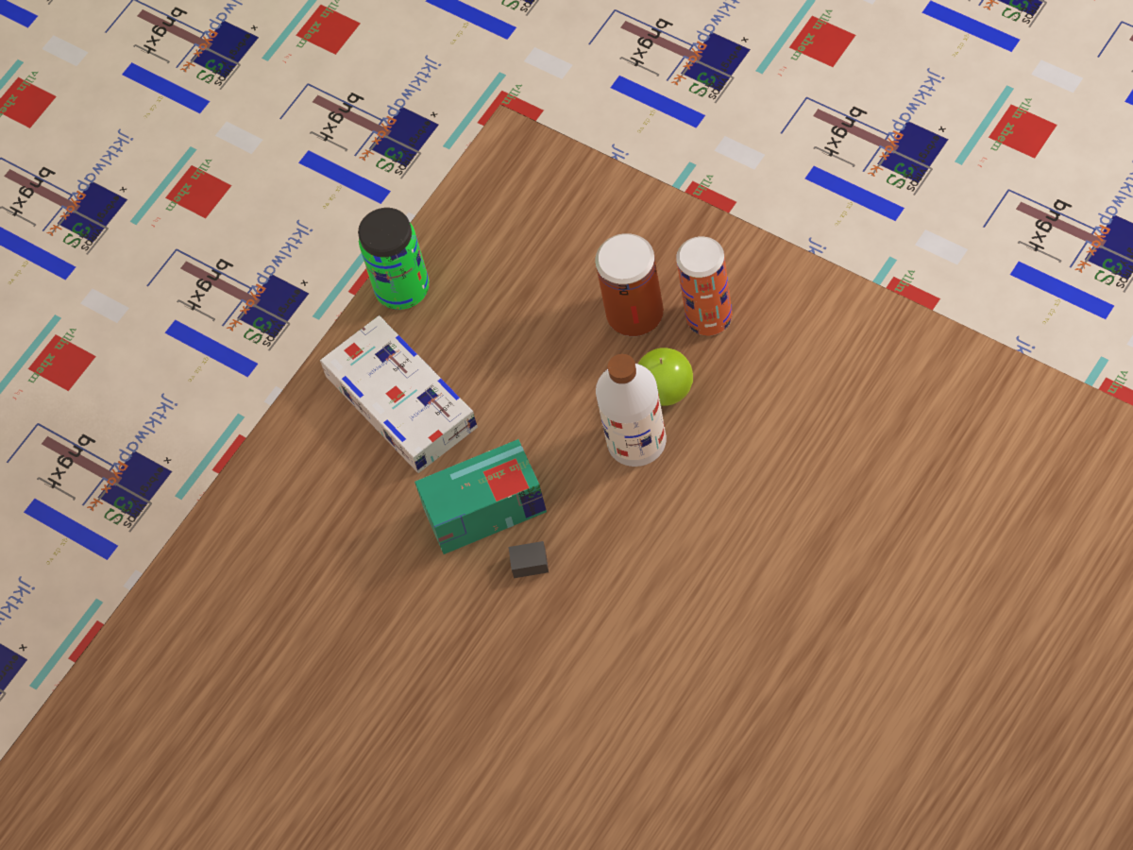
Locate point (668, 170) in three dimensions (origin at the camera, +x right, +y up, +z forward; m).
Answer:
(0.145, 0.360, 4.392)

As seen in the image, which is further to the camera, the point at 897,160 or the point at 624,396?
the point at 897,160

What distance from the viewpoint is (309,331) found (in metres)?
4.331

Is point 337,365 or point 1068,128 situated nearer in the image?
point 337,365

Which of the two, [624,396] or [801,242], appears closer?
[624,396]

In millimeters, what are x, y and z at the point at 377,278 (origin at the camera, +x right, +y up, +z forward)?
(-215, 167, 3529)

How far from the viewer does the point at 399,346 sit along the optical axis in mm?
3517

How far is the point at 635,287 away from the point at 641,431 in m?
0.168

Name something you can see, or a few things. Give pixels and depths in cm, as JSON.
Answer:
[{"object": "bottle", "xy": [631, 412], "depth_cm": 334.8}, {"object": "box", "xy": [481, 496], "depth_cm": 337.9}]

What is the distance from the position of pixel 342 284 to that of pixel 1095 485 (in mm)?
1359

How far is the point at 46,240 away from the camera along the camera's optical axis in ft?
14.631

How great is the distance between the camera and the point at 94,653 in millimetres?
3415

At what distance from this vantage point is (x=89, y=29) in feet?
15.217

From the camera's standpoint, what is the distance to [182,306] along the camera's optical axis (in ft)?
14.358

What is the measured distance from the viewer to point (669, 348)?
11.354 feet

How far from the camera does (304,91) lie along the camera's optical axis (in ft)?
14.880

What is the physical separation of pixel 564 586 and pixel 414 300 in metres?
0.408

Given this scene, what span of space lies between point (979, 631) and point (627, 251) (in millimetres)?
573
